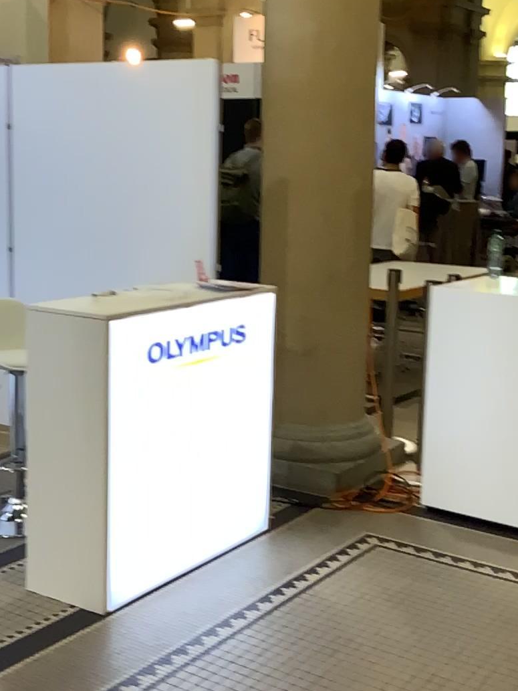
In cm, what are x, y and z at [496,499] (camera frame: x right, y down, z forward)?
(99, 64, 450)

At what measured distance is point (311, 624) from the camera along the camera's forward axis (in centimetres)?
357

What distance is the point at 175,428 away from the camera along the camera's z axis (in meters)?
3.86

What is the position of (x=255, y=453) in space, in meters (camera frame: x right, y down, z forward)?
(-0.01, 0.44, 4.33)

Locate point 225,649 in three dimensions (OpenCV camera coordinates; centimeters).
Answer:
(-10, 95, 337)

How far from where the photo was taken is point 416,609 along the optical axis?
12.2 ft

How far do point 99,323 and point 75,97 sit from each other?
182 cm

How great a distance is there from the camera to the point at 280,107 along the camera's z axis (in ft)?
15.8

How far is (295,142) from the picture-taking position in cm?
482

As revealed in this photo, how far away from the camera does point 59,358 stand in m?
3.55

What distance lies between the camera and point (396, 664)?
330 centimetres

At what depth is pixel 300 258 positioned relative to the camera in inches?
194

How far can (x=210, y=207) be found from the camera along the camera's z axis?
184 inches

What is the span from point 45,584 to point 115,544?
0.34 m
